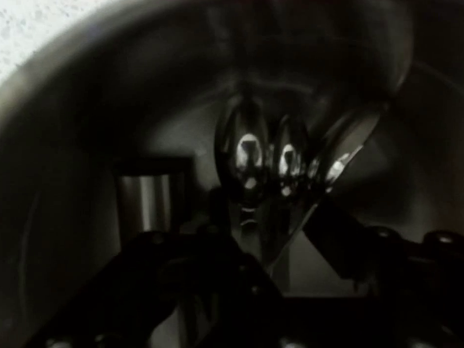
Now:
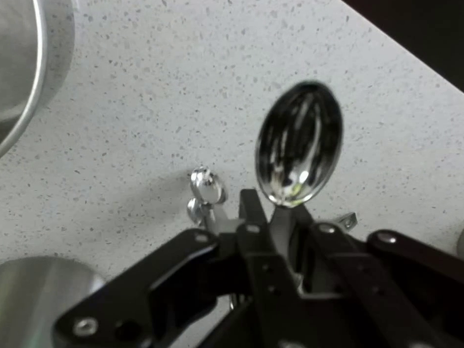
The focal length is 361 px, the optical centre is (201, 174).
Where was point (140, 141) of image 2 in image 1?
out of view
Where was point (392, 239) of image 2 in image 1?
on the gripper
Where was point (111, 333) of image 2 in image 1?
on the gripper
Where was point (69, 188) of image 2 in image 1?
out of view
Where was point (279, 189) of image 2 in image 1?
moved
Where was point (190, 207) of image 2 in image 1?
out of view
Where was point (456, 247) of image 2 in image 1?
out of view
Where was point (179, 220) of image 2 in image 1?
out of view
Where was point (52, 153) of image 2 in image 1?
out of view
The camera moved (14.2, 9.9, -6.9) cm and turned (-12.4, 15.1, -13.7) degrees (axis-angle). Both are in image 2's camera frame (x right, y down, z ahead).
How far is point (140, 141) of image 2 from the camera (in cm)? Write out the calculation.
Same point in image 1: out of view, so can't triangulate
Depth by eye ≈ 29.7 cm
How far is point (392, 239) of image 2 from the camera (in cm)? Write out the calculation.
Same point in image 1: it moves with the camera, so can't triangulate
Depth by eye ≈ 11.9 cm
